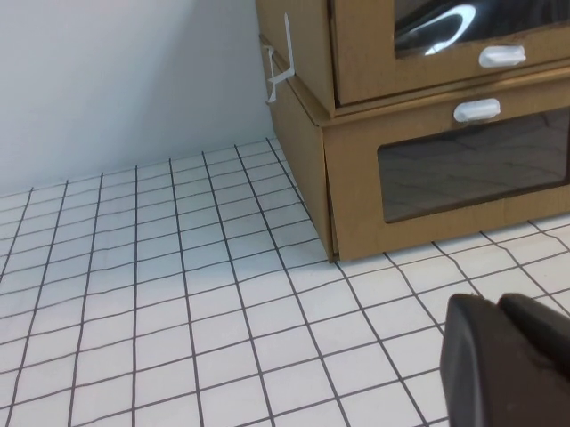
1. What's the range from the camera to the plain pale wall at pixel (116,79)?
Maybe 0.684m.
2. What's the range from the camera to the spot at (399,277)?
Maybe 0.470m.
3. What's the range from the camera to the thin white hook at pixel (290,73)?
Maybe 0.534m.
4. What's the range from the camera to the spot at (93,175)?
Maybe 0.730m.
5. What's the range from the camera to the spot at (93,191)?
Maybe 0.687m.
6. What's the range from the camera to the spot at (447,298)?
Maybe 0.441m.
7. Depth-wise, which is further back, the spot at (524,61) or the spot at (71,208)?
The spot at (71,208) is the more distant one.
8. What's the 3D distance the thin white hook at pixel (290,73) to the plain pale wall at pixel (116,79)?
I get 0.265m.
